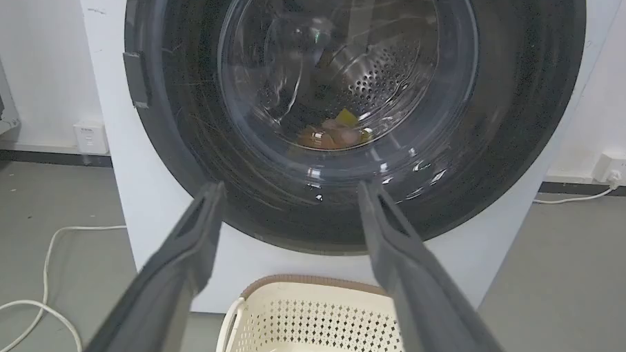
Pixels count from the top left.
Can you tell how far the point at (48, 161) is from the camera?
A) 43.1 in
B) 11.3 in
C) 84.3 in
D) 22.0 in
A

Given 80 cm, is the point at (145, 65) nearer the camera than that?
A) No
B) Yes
B

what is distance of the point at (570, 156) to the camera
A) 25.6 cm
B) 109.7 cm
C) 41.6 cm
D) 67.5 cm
B

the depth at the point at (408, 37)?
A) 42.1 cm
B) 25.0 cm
A

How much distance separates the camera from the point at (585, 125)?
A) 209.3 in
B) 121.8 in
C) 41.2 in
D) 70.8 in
C

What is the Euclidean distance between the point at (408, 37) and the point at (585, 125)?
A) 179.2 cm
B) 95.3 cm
B

